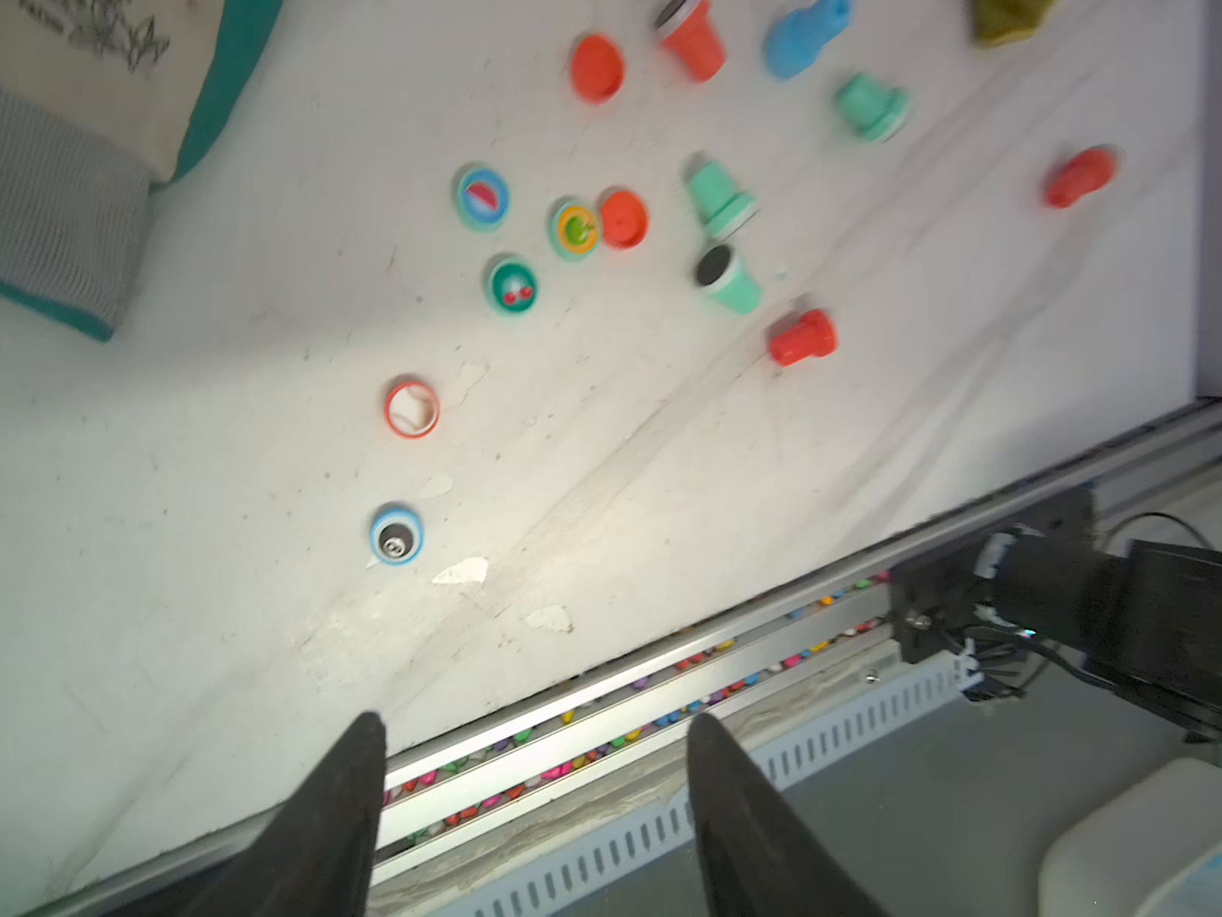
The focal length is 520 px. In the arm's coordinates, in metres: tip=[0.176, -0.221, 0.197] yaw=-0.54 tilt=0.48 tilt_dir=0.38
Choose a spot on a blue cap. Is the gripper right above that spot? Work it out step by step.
Blue cap: pixel (396, 533)
Spot straight below the gripper: (438, 524)
Gap right in the picture: about -0.021 m
Gap up in the picture: about -0.002 m
Picture right, in the arm's axes = (cos(yaw), sin(yaw)) = (cos(-0.54), sin(-0.54)) = (0.858, -0.514)
Picture up, in the arm's axes = (-sin(yaw), cos(yaw)) = (0.514, 0.858)
Move = gap right * picture right + gap up * picture up = -0.021 * (0.858, -0.514) + (-0.002) * (0.514, 0.858) = (-0.019, 0.009) m
New position = tip + move = (0.176, -0.221) + (-0.019, 0.009) = (0.157, -0.212) m
Length of the move = sqrt((-0.019)^2 + 0.009^2) = 0.021 m
Lined up (within 0.02 m)? 0.021 >= 0.02, so no
